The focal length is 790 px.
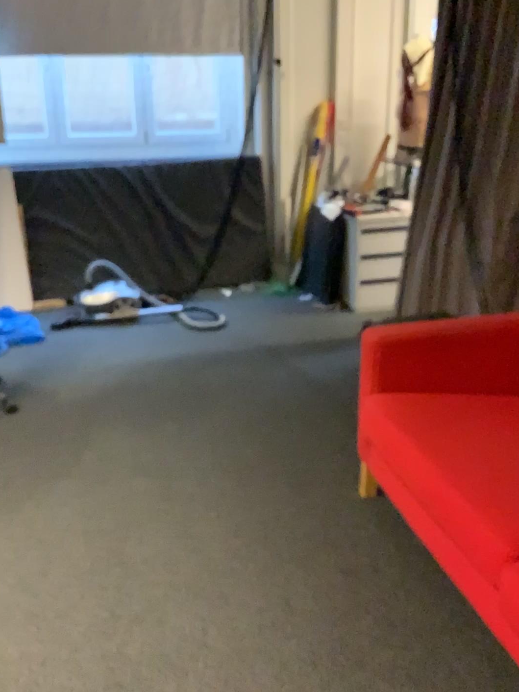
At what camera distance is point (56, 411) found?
11.9 feet

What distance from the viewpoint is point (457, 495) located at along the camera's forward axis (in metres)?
2.09

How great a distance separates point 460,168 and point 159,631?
2533 millimetres

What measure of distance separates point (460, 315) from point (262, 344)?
45.7 inches

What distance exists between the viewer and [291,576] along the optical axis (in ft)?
7.99

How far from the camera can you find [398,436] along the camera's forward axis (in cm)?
241

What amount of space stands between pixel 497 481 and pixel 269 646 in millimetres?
759

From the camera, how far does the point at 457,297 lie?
379 centimetres

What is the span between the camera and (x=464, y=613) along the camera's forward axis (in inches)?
88.5

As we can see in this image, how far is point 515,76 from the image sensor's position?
335 centimetres

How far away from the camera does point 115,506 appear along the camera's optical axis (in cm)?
283

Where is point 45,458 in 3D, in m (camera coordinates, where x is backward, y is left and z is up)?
(-3.18, 0.85, -0.45)

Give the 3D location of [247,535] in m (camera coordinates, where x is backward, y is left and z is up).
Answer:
(-2.65, 0.04, -0.63)

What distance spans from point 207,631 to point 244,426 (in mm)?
1326

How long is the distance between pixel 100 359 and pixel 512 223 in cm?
219

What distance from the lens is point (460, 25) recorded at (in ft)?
12.1

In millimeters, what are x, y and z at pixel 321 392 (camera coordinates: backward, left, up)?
(-3782, -294, -223)
